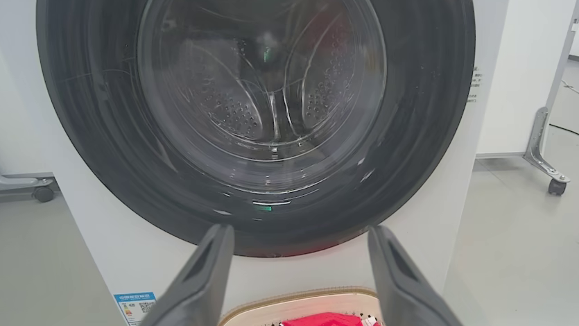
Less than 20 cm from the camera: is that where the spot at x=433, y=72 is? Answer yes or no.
no

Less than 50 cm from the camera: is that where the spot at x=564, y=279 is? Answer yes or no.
no

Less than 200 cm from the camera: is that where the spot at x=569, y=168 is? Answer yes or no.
yes

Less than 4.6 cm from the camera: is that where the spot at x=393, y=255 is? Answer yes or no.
no

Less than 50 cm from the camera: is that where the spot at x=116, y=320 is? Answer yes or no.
no

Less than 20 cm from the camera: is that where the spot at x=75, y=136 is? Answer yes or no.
no

